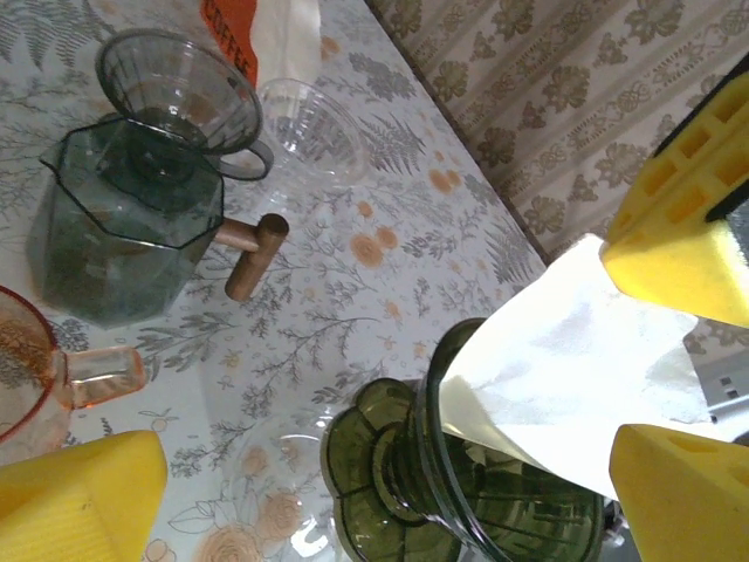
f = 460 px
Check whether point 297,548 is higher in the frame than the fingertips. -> No.
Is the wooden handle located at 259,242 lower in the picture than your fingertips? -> No.
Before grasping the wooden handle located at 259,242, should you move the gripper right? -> no
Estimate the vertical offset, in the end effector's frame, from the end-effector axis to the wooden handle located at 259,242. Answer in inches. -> It's 1.2 in down in the gripper's frame.
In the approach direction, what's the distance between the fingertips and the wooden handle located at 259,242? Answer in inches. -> That'd be 7.7 in.
